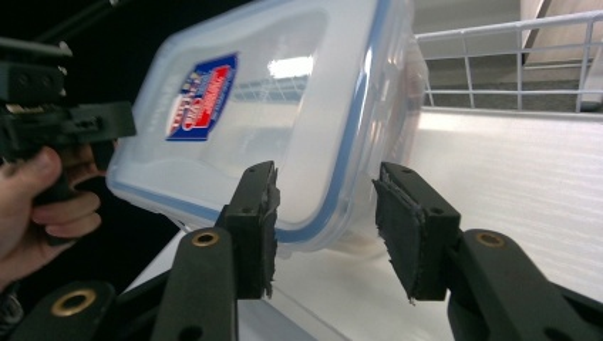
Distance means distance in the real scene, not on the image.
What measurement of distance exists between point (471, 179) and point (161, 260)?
0.523m

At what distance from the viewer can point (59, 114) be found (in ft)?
0.662

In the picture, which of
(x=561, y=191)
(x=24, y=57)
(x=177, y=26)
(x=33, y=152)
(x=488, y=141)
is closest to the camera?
(x=33, y=152)

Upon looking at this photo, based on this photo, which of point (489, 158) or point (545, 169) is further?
point (489, 158)

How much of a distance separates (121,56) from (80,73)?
0.134m

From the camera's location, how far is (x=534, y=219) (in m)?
0.317

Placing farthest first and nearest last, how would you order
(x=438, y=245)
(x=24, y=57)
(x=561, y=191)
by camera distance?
(x=561, y=191)
(x=24, y=57)
(x=438, y=245)

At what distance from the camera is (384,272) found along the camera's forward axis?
33.8cm

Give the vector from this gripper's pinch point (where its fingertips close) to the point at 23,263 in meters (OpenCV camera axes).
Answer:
(-0.230, 0.066, 0.133)

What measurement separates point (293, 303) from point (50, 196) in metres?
0.263

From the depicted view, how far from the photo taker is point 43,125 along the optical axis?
194 mm

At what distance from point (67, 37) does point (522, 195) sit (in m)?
1.153

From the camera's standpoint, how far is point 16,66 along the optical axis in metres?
0.225

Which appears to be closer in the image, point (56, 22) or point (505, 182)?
point (505, 182)

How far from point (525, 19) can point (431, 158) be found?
137.3cm

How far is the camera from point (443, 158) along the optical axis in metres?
0.425

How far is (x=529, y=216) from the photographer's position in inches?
12.60

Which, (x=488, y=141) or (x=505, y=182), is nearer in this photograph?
(x=505, y=182)

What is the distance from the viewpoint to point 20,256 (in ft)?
0.796

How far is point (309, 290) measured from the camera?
14.38 inches

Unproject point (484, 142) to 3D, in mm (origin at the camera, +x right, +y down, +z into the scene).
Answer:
(247, -38, 413)

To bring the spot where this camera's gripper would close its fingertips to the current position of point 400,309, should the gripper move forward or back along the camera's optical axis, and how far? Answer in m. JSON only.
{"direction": "forward", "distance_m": 0.194}

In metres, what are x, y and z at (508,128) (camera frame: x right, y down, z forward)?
(0.278, -0.057, 0.408)

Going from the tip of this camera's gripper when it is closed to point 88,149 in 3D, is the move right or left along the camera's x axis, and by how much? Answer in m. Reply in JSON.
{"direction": "left", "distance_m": 0.191}

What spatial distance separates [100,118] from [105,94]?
0.957m

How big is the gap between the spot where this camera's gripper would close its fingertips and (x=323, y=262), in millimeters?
292

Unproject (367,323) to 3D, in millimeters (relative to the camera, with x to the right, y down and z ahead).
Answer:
(68, 154, 311)
